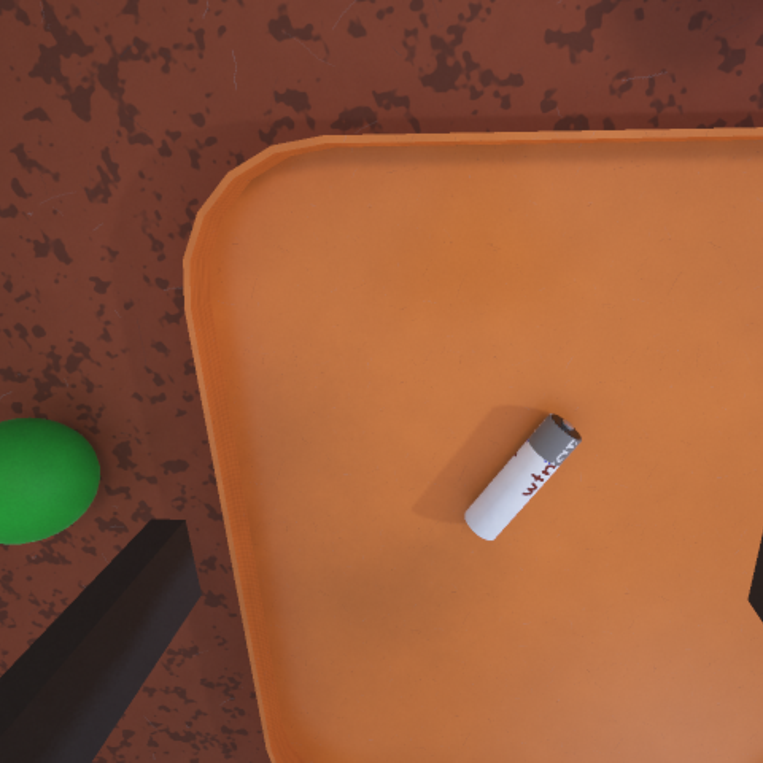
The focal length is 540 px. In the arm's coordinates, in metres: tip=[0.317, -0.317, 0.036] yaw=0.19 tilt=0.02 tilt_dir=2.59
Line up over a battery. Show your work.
Battery: pixel (522, 476)
Spot straight below the gripper: (476, 346)
Offset right in the picture: about 0.016 m
Offset up in the picture: about -0.042 m
Picture right, in the arm's axes = (cos(yaw), sin(yaw)) = (cos(0.19), sin(0.19)) = (0.982, 0.189)
Picture up, in the arm's axes = (-sin(yaw), cos(yaw)) = (-0.189, 0.982)
Move = offset right * picture right + offset up * picture up = 0.016 * (0.982, 0.189) + (-0.042) * (-0.189, 0.982) = (0.024, -0.038) m
Goal = tip + move = (0.317, -0.317) + (0.024, -0.038) = (0.341, -0.355) m
Length of the move = sqrt(0.024^2 + (-0.038)^2) = 0.045 m
Lined up to begin with (within 0.02 m)? 0.045 >= 0.02, so no
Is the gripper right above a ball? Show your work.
Ball: pixel (23, 480)
Spot straight below the gripper: (476, 346)
Offset right in the picture: about -0.142 m
Offset up in the picture: about -0.035 m
Picture right, in the arm's axes = (cos(yaw), sin(yaw)) = (cos(0.19), sin(0.19)) = (0.982, 0.189)
Picture up, in the arm's axes = (-sin(yaw), cos(yaw)) = (-0.189, 0.982)
Move = offset right * picture right + offset up * picture up = -0.142 * (0.982, 0.189) + (-0.035) * (-0.189, 0.982) = (-0.133, -0.061) m
Goal = tip + move = (0.317, -0.317) + (-0.133, -0.061) = (0.184, -0.378) m
Length of the move = sqrt((-0.133)^2 + (-0.061)^2) = 0.146 m
Lined up (within 0.02 m)? 0.146 >= 0.02, so no
